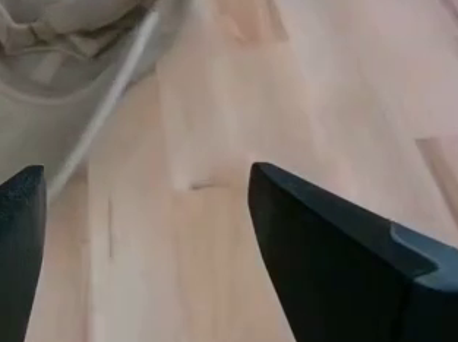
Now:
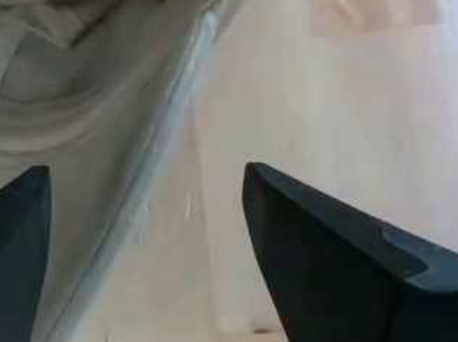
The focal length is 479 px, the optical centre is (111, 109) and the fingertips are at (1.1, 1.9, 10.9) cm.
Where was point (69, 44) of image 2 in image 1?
[92, 56]
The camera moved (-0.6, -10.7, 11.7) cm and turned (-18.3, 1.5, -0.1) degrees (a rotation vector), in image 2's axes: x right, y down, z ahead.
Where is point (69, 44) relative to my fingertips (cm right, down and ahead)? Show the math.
Match in image 1: (92, 56)
Lens distortion: small
With the camera's turn undone = (92, 56) rotated by (18.3, -1.5, 0.1) degrees = (77, -111)
Parallax in y = -111 - 44 = -155 px
Pixels from centre = -111 - 109 = -220 px
Depth = (focal length · move down - pixels from centre · move ahead) / parallax = (479 · (-10.7) - (-220) · 11.7) / (-155) = (-5125.3 - (-2574)) / (-155) = -2551.3 / (-155) = 16.5 cm
Right of the camera = (x - centre x) · depth / focal length = (69 - 111) · 16.5 / 479 = -1.4 cm
Down from the camera = (y - centre y) · depth / focal length = (44 - 109) · 16.5 / 479 = -2.2 cm
From the fingertips = (right, down, depth) - fingertips = (-1.4, -2.2, 16.5) - (1.1, 1.9, 10.9) = (-2.5, -4.1, 5.6) cm
Would the fingertips close on that exact spot? no
